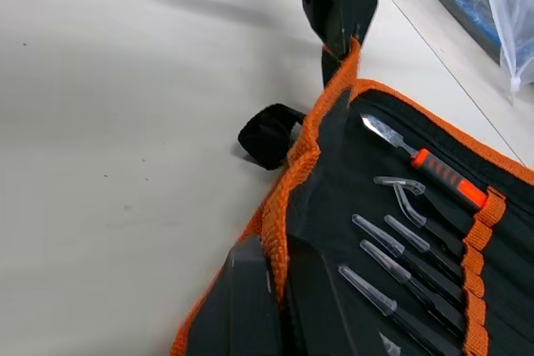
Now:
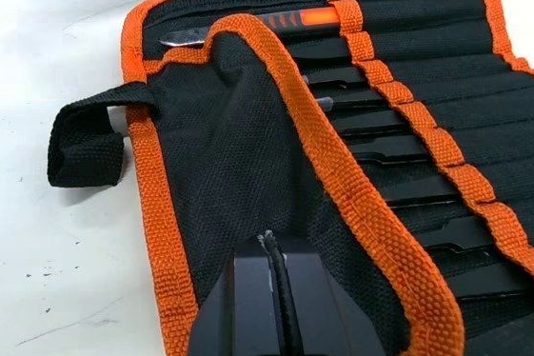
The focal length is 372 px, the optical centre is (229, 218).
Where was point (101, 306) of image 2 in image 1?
[164, 217]
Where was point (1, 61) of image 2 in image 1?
out of view
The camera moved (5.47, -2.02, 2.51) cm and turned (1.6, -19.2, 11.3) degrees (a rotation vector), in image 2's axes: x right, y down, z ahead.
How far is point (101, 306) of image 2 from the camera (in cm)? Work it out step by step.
Same point in image 1: (164, 217)
Lens distortion: small
Corrected for the turn = (164, 217) rotated by (-1.6, 19.2, -11.3) degrees = (291, 228)
Parallax in x = 291 - 101 = 190 px
Pixels from centre = 291 - 229 = 62 px
Depth = (focal length · move right - pixels from centre · move ahead) / parallax = (372 · 5.47 - 62 · 2.51) / 190 = (2034.84 - 155.62) / 190 = 1879.22 / 190 = 9.9 cm
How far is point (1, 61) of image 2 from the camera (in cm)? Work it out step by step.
Same point in image 1: out of view, so can't triangulate
Depth ≈ 16.0 cm
